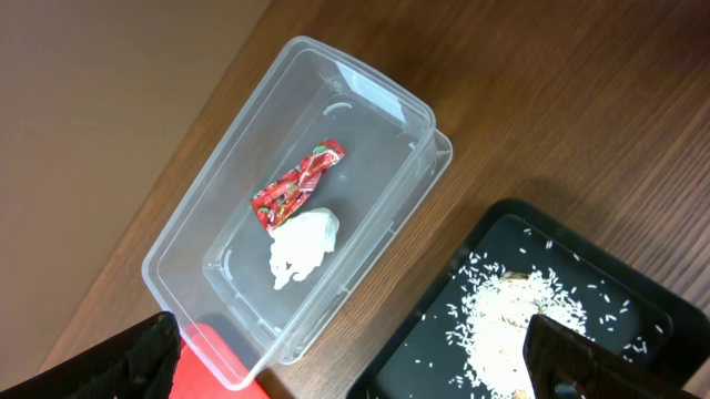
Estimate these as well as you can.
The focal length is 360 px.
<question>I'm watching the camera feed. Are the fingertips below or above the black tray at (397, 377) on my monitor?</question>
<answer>In the photo, the fingertips are above the black tray at (397, 377).</answer>
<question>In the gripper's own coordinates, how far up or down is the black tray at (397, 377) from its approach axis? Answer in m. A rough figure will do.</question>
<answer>Go 0.25 m down.</answer>
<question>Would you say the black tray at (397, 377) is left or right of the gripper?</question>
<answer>For the black tray at (397, 377), it's right.</answer>
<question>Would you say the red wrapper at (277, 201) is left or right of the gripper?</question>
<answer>For the red wrapper at (277, 201), it's left.</answer>
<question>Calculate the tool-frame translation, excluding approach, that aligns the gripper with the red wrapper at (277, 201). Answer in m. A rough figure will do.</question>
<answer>Go 0.09 m left and 0.12 m down.</answer>
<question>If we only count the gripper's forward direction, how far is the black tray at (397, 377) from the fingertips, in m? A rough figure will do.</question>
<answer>0.19 m ahead.</answer>
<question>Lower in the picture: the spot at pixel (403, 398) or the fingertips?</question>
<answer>The spot at pixel (403, 398) is lower in the picture.</answer>
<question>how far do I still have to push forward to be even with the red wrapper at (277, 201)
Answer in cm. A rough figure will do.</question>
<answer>Close to 33 cm.</answer>
